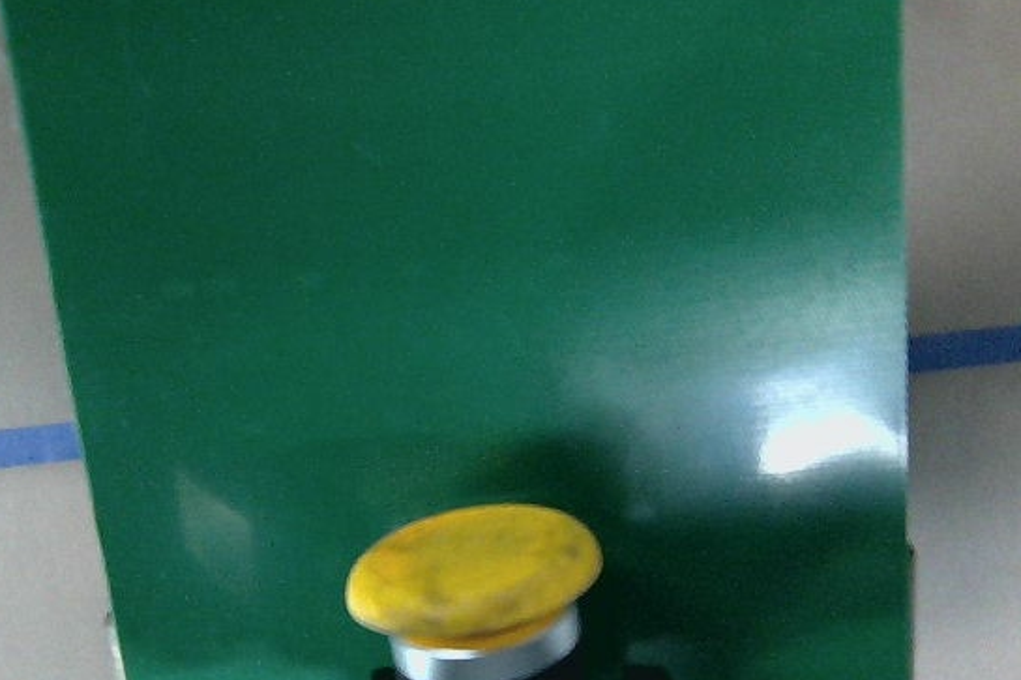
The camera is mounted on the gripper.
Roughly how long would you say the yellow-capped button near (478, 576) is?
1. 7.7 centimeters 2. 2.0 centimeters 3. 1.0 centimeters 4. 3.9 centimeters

4

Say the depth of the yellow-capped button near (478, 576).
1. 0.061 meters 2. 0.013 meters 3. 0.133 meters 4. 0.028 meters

3

